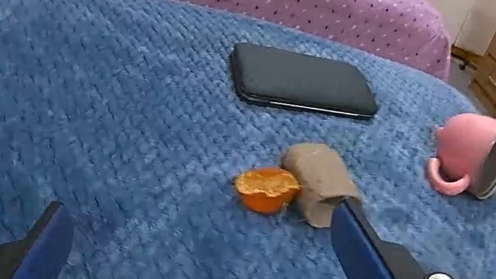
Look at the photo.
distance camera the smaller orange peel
Looks like 235 mm.
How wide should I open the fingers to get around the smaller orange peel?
That'd be about 39 mm.
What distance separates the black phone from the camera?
Close to 352 mm.
